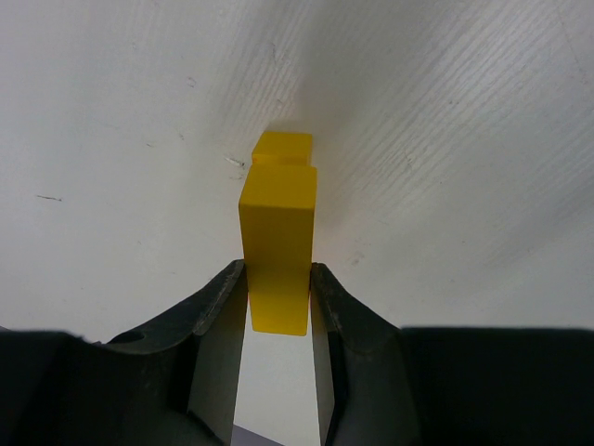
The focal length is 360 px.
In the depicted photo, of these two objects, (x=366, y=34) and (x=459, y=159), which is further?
(x=459, y=159)

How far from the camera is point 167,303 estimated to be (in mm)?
278

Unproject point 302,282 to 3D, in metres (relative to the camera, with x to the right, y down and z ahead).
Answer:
(0.004, 0.021, 0.144)

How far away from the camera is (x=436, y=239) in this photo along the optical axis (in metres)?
0.205

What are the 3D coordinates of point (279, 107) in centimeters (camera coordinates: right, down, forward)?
(-0.6, -5.8, 17.3)

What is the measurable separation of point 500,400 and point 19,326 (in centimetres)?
41.7

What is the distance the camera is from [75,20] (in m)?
0.162

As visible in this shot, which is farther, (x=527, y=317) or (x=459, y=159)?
(x=527, y=317)

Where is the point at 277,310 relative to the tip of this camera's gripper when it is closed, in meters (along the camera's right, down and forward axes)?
(-0.001, 0.018, 0.008)

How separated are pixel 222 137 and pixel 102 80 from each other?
0.064m

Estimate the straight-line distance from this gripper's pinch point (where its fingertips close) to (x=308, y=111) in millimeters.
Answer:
77

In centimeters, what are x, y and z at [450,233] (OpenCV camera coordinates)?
(8.8, 0.3, 20.2)

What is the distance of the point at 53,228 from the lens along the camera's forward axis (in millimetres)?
246

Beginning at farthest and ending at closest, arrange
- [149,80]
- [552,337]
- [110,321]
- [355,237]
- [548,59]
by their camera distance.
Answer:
[110,321], [355,237], [149,80], [548,59], [552,337]

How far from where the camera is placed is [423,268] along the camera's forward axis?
22.0 cm

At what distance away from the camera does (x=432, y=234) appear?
0.204 meters

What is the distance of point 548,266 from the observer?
205 millimetres

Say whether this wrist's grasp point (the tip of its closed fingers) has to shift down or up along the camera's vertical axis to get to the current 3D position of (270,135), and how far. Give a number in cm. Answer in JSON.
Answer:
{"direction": "up", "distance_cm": 6.2}

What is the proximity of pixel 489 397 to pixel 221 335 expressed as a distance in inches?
2.82

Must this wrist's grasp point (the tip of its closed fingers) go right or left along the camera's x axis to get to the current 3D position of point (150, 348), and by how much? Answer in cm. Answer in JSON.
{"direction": "left", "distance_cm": 2.0}

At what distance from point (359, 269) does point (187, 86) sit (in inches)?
5.61

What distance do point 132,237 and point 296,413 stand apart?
24.1 cm

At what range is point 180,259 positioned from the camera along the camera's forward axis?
0.808 ft

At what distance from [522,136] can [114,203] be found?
0.225m

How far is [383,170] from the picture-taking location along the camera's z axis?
185 millimetres

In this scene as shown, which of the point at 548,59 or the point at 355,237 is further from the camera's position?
the point at 355,237

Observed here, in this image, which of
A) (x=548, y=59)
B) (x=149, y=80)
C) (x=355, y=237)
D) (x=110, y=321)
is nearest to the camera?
(x=548, y=59)
